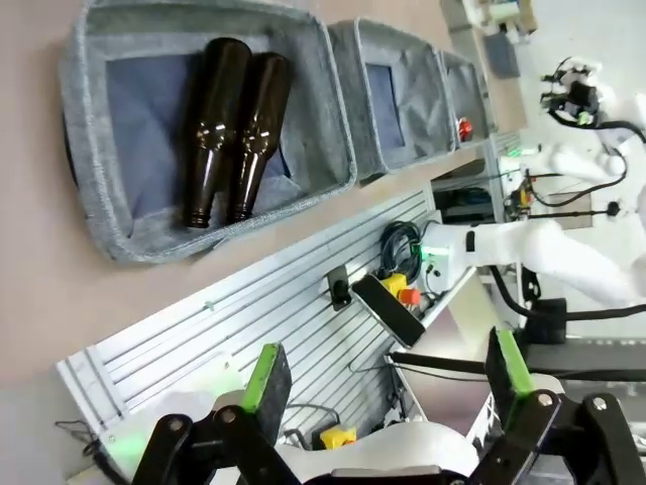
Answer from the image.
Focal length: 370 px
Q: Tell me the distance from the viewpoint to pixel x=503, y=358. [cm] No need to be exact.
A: About 11 cm
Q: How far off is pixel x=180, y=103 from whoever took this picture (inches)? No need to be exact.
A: About 13 in
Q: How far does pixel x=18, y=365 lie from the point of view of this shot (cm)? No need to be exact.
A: About 22 cm
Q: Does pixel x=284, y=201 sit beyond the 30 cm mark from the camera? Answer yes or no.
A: Yes
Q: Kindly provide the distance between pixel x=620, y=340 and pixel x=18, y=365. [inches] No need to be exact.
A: About 179 in
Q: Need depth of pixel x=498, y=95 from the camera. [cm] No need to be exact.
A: About 172 cm
